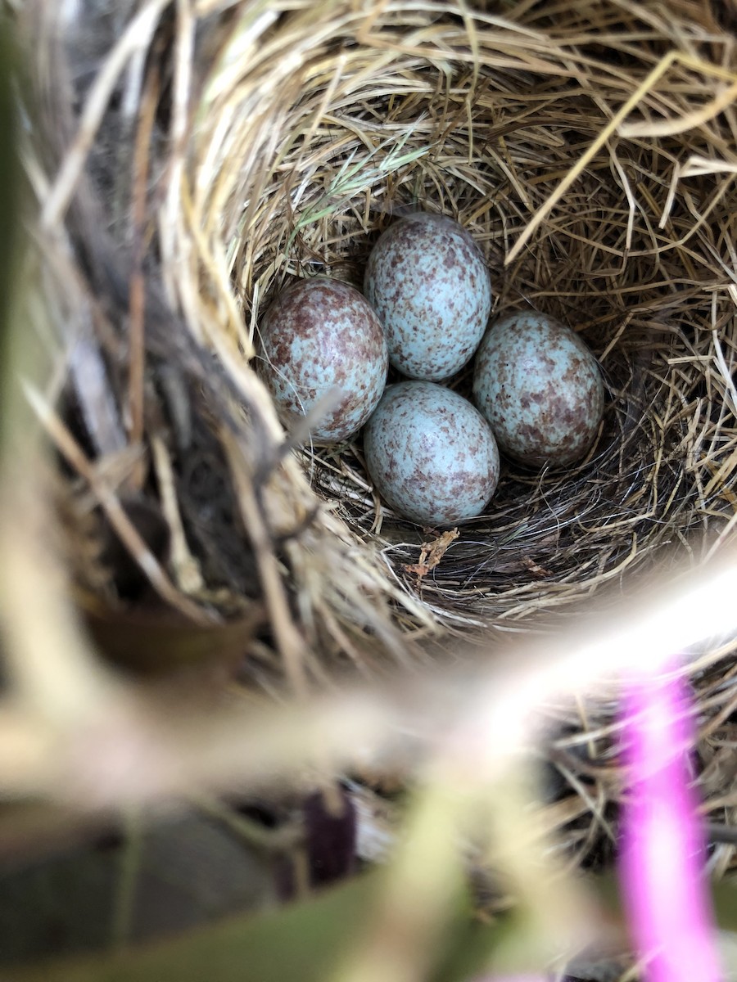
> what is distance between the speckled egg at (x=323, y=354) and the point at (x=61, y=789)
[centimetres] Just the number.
6.7
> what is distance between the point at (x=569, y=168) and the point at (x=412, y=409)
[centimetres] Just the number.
3.8
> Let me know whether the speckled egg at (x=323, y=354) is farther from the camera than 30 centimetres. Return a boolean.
False
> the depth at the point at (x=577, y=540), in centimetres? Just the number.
12.1
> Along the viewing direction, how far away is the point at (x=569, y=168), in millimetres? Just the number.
117
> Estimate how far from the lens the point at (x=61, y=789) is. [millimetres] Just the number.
60
